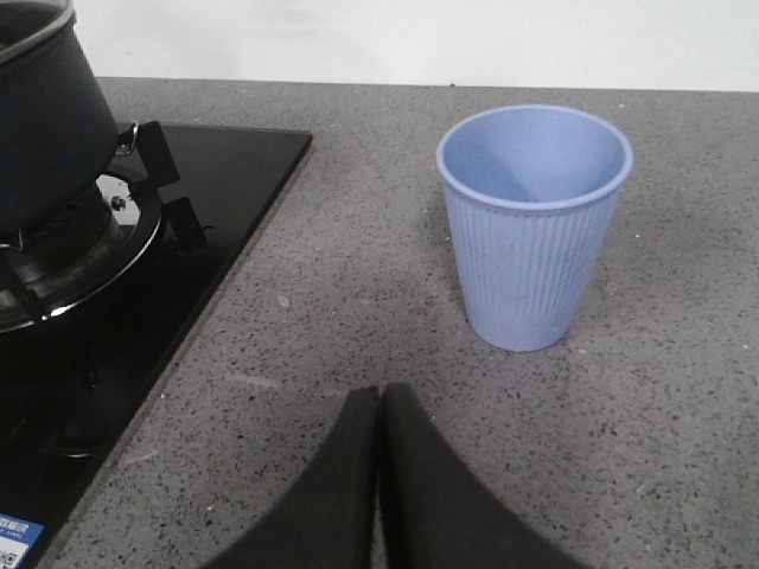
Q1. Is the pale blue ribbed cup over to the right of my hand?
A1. yes

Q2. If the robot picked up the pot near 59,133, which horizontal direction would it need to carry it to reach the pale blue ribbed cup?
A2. right

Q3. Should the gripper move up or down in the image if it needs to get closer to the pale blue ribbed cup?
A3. up

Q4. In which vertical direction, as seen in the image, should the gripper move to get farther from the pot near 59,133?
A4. down

